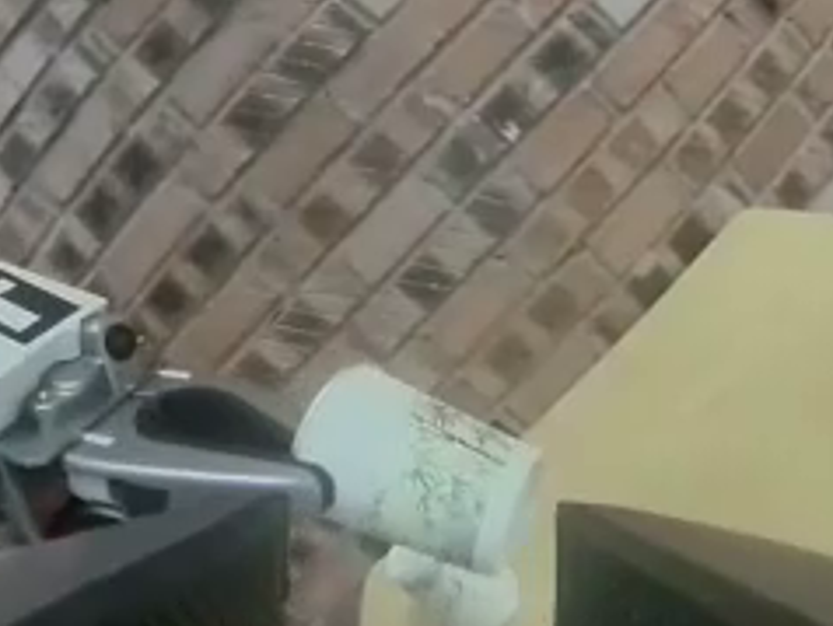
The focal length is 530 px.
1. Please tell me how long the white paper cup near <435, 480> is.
93 mm
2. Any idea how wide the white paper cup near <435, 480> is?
59 mm
